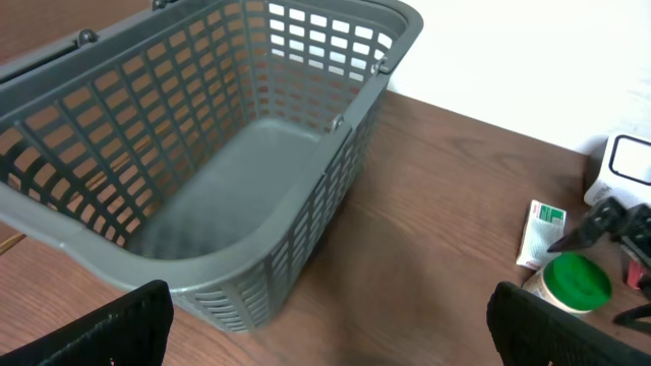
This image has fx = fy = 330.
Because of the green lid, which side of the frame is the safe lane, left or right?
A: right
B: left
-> B: left
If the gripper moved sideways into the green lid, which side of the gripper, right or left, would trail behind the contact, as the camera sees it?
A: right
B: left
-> B: left
